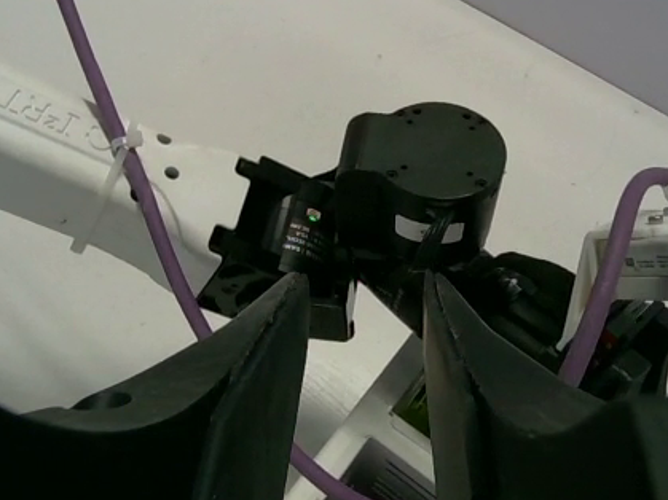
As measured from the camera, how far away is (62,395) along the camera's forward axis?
1.562 ft

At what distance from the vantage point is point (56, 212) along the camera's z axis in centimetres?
29.9

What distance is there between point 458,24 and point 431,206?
23.27 inches

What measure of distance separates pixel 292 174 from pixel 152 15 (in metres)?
0.499

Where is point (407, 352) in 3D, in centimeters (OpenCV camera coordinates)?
(4.3, 6.0, 36.5)

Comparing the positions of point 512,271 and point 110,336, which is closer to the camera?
point 512,271

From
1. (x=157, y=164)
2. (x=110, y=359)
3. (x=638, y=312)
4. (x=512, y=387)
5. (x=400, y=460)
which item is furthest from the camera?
(x=110, y=359)

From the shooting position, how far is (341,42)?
0.722 metres

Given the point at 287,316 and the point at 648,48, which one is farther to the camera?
the point at 648,48

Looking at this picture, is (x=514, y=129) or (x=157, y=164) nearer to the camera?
(x=157, y=164)

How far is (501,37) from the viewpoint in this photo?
750 millimetres

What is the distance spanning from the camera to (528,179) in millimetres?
621

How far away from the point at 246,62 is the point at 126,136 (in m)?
0.429

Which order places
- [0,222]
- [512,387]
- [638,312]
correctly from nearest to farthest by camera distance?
[512,387]
[638,312]
[0,222]

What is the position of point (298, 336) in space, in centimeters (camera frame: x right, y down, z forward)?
(-0.7, 1.8, 13.5)

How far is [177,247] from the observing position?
295 millimetres

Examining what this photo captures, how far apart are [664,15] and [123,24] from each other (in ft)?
1.952

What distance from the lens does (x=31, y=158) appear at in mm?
277

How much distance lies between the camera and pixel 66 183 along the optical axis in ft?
0.932

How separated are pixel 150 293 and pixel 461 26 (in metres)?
0.497

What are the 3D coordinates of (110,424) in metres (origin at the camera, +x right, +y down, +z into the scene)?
(-0.022, 0.017, 0.066)

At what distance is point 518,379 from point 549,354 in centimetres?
19.0

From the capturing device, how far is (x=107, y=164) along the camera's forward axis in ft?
0.939
